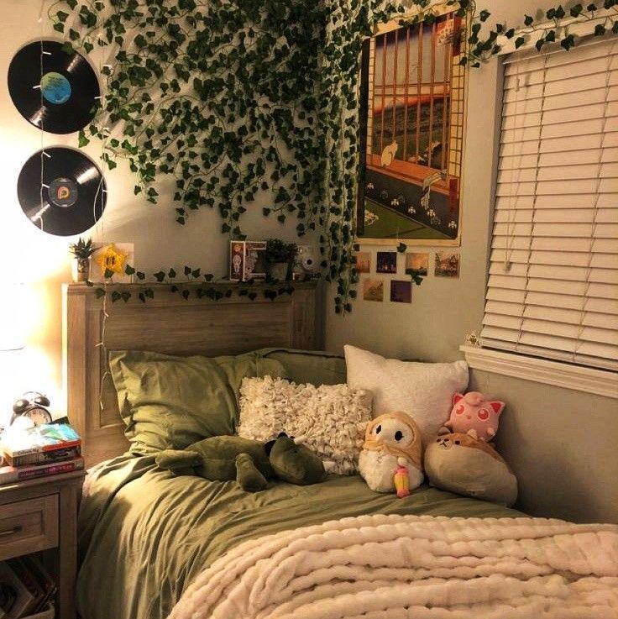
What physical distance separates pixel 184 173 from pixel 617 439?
197cm

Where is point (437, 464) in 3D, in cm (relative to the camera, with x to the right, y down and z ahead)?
(44, 52, 226)

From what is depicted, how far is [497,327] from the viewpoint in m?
2.54

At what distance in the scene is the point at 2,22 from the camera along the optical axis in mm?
2416

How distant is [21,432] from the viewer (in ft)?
7.34

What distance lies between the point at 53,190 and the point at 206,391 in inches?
38.8

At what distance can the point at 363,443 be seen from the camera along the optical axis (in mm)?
2424

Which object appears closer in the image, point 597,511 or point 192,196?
point 597,511

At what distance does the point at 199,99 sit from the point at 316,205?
77cm

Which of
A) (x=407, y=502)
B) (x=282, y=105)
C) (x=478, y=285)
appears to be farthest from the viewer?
(x=282, y=105)

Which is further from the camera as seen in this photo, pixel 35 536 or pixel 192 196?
pixel 192 196

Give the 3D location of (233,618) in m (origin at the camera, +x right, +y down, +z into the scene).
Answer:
(-0.18, 0.74, 1.60)

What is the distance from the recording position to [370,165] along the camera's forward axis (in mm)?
3020

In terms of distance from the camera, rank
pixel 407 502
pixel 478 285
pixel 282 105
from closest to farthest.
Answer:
pixel 407 502 → pixel 478 285 → pixel 282 105

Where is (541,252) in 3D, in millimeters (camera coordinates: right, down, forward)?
(834, -205, 2393)

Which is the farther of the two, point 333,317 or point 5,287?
point 333,317

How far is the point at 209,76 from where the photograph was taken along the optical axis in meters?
2.90

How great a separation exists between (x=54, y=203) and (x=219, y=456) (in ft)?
3.83

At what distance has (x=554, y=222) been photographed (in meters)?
2.34

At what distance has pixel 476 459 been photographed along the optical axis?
2232 mm

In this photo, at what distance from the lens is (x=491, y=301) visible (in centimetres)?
256

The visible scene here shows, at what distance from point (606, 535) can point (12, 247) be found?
2239 mm

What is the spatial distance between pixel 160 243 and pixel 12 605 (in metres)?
1.47
